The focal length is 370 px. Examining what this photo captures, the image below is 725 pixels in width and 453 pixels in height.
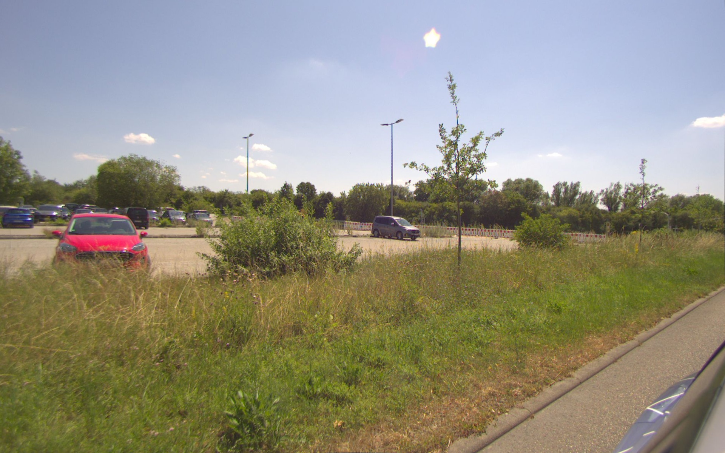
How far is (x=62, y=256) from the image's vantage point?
23.1 ft

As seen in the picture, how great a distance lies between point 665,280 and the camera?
9136mm

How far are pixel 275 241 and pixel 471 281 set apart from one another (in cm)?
453

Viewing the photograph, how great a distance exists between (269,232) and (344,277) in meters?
1.94

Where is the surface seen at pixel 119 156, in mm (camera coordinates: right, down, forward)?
(-31746, -8451, 49884)

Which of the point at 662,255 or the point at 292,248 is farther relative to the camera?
the point at 662,255

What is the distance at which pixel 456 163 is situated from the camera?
29.0 ft

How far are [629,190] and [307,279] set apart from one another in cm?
1844

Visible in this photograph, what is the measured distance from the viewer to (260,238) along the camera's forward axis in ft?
27.9

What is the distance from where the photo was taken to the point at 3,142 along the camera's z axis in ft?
139

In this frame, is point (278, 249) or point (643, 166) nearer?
point (278, 249)

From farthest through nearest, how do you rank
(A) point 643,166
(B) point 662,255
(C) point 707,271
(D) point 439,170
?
(A) point 643,166 > (B) point 662,255 > (C) point 707,271 > (D) point 439,170

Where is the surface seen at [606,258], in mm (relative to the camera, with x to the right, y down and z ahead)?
(7414, 1049, 11170)

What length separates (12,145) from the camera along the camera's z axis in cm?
4309

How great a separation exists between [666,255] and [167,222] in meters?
38.5

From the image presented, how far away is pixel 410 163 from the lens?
889 centimetres

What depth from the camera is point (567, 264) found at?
9.84 metres

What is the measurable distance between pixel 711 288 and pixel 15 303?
1289 centimetres

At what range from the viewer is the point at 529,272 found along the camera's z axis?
8280 mm

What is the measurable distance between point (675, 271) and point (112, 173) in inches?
2165

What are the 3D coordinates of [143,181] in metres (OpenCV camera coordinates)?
(-30.82, -5.63, 53.88)

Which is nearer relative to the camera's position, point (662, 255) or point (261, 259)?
point (261, 259)

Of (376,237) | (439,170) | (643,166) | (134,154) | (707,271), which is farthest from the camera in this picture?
(134,154)
